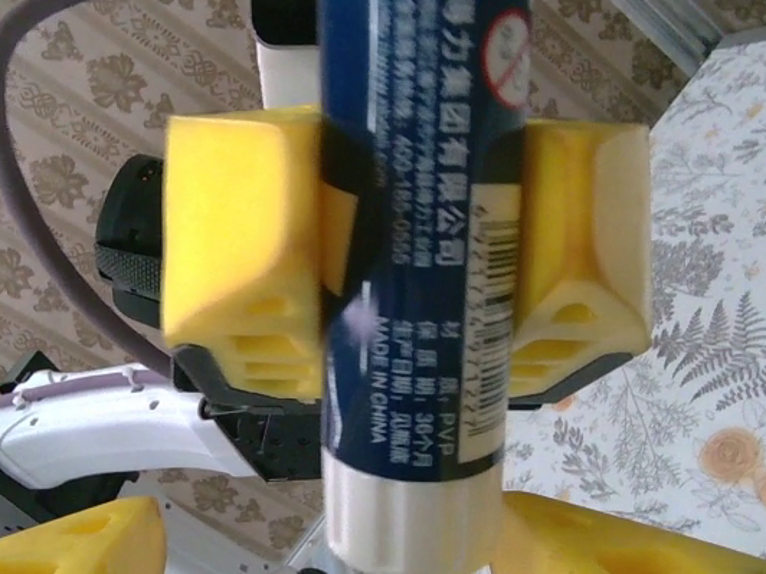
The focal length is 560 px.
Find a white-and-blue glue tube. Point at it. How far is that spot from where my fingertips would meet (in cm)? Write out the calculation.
Where the fingertips would meet: at (326, 520), depth ≈ 9.3 cm
White-and-blue glue tube: at (425, 39), depth ≈ 5.8 cm
Ahead = object depth - fingertip depth = 5.8 - 9.3 = -3.5 cm
Right of the fingertips ≈ 1.0 cm
Down from the fingertips ≈ -6.3 cm
Straight-line distance = √(ahead² + right² + down²) = √((-3.5)² + 1.0² + (-6.3)²) = 7.3 cm
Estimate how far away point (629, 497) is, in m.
0.437
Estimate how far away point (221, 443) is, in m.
0.274
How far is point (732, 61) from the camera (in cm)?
62.1
